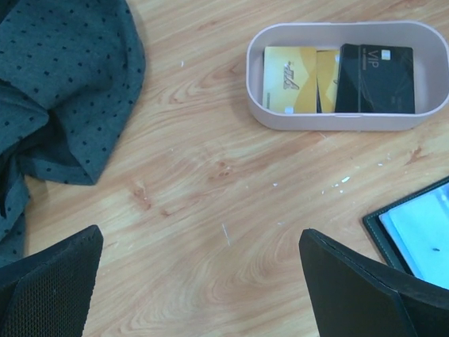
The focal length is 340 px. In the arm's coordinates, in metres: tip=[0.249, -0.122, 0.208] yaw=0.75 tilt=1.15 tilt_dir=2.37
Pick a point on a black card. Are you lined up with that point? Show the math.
Black card: at (374, 91)
Where the gripper would land if lowered straight down: (224, 263)
Gap right in the picture ≈ 0.153 m
Gap up in the picture ≈ 0.170 m
Picture right, in the arm's axes = (cos(yaw), sin(yaw)) = (cos(0.75), sin(0.75)) = (0.732, 0.682)
Picture up, in the arm's axes = (-sin(yaw), cos(yaw)) = (-0.682, 0.732)
Move = gap right · picture right + gap up · picture up = 0.153 · (0.732, 0.682) + 0.170 · (-0.682, 0.732) = (-0.004, 0.229) m
New position = tip + move = (0.249, -0.122) + (-0.004, 0.229) = (0.245, 0.107) m
Length of the move = √((-0.004)² + 0.229²) = 0.229 m
Lined up (within 0.02 m)? 0.229 ≥ 0.02, so no
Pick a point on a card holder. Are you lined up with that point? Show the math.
Card holder: at (430, 235)
Where the gripper would land if lowered straight down: (224, 263)
Gap right in the picture ≈ 0.190 m
Gap up in the picture ≈ 0.027 m
Picture right, in the arm's axes = (cos(yaw), sin(yaw)) = (cos(0.75), sin(0.75)) = (0.732, 0.682)
Picture up, in the arm's axes = (-sin(yaw), cos(yaw)) = (-0.682, 0.732)
Move = gap right · picture right + gap up · picture up = 0.190 · (0.732, 0.682) + 0.027 · (-0.682, 0.732) = (0.121, 0.149) m
New position = tip + move = (0.249, -0.122) + (0.121, 0.149) = (0.370, 0.027) m
Length of the move = √(0.121² + 0.149²) = 0.192 m
Lined up (within 0.02 m)? 0.192 ≥ 0.02, so no
